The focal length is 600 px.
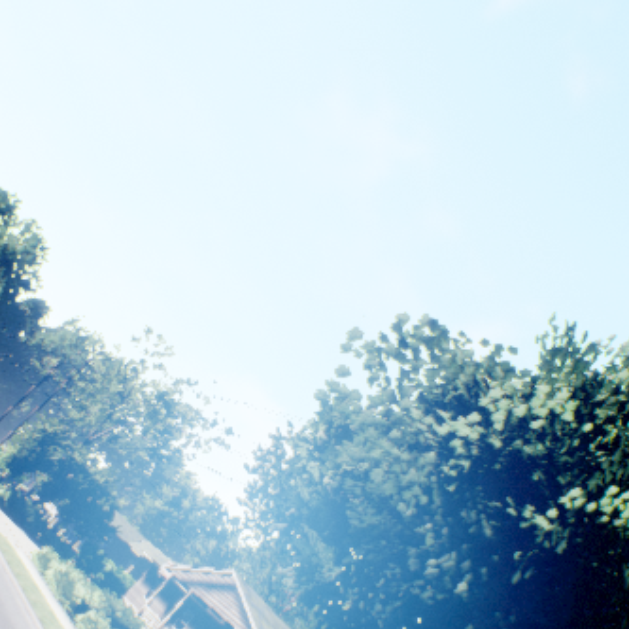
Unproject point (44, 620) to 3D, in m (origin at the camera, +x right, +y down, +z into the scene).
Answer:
(-8.91, 10.10, 17.58)

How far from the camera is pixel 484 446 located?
1372 centimetres

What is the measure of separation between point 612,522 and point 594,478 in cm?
212

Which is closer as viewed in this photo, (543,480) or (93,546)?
(543,480)

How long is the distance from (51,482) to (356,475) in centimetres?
2789

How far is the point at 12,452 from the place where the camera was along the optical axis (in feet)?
125

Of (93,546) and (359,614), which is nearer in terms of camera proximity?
(359,614)

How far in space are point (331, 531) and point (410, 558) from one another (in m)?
6.51

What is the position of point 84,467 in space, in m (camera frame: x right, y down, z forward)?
(-17.03, 11.31, 41.48)

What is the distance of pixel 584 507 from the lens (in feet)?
38.7

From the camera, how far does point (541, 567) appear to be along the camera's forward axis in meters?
12.7

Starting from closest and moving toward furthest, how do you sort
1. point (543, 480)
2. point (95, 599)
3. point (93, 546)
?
point (543, 480), point (95, 599), point (93, 546)

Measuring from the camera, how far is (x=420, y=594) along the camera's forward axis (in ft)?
46.0

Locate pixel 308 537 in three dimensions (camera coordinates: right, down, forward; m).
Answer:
(-0.21, 7.43, 19.19)

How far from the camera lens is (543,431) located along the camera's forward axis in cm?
1372

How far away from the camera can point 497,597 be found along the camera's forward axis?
16.3 metres

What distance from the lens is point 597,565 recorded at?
12959 millimetres

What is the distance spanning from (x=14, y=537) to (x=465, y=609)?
81.9ft

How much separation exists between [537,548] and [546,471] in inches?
68.2

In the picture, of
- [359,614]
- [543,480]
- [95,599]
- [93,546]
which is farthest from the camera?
[93,546]

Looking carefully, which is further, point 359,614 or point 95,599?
point 95,599

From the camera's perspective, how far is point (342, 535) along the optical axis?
20380 millimetres

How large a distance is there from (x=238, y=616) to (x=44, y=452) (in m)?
18.7
